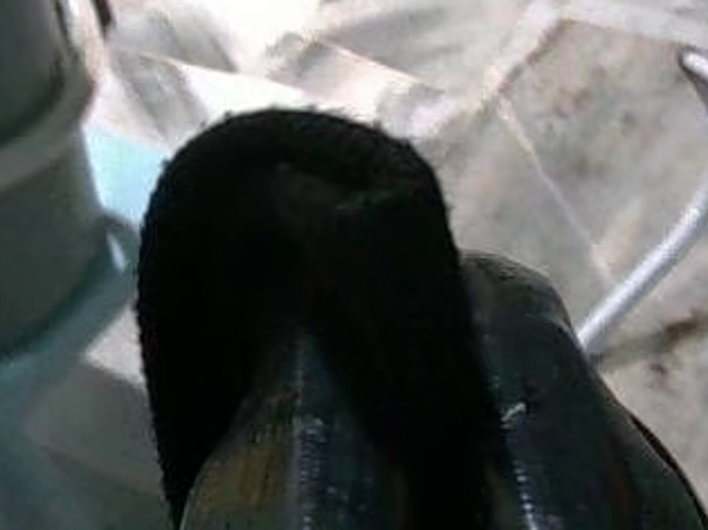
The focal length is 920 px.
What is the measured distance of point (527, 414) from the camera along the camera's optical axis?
0.201 feet

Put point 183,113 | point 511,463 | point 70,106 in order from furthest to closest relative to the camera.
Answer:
point 183,113
point 70,106
point 511,463

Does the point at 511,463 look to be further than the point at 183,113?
No

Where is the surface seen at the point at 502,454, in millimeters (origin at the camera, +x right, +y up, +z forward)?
(10, -12, 60)

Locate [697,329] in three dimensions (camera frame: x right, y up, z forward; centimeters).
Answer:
(36.0, -6.7, 95.8)

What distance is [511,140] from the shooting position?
1.17m

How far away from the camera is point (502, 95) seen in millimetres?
1237

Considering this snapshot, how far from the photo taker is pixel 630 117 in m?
1.19

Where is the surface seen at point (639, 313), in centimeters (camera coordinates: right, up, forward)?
(30.4, -5.1, 97.5)

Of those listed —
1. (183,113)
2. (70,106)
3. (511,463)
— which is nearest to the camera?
(511,463)

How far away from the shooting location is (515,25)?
134.7cm

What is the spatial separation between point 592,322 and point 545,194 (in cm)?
24.1

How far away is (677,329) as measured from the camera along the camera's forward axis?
3.148ft

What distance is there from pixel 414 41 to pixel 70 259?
2.752ft

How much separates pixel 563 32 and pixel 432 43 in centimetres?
19.2

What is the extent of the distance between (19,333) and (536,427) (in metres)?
0.60

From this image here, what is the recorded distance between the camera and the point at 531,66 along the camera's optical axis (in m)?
1.28

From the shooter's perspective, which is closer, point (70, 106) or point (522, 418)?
point (522, 418)

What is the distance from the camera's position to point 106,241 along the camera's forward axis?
26.62 inches

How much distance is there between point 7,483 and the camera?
69.8cm

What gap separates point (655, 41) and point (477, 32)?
255 millimetres

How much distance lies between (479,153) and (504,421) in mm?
1118
